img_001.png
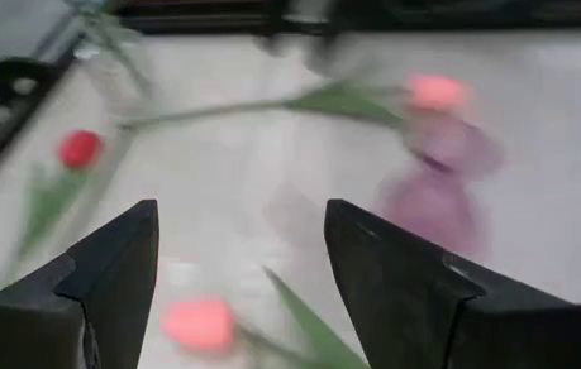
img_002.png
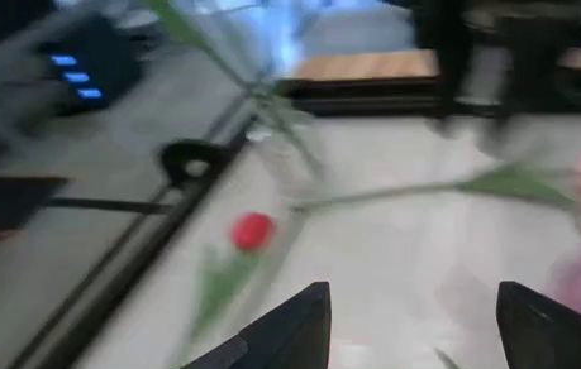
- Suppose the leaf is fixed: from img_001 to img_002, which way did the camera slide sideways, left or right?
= left
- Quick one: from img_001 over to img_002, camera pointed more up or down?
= up
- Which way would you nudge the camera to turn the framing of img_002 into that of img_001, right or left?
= right
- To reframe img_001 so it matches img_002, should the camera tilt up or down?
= up
